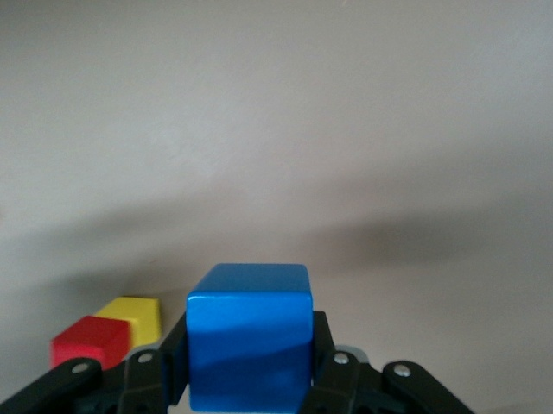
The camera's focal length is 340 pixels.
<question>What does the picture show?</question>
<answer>A black gripper is at the bottom of the view with a large-looking blue block in front of it, red and yellow blocks to the left, and a plain grey surface behind.</answer>
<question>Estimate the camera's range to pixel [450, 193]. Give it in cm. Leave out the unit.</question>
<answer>32.8</answer>
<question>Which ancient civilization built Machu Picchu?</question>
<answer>The Inca</answer>
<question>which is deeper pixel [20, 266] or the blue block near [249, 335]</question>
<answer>pixel [20, 266]</answer>
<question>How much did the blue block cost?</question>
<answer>I can't tell its price from the photo.</answer>
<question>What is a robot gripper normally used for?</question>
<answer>Grasping and moving objects</answer>
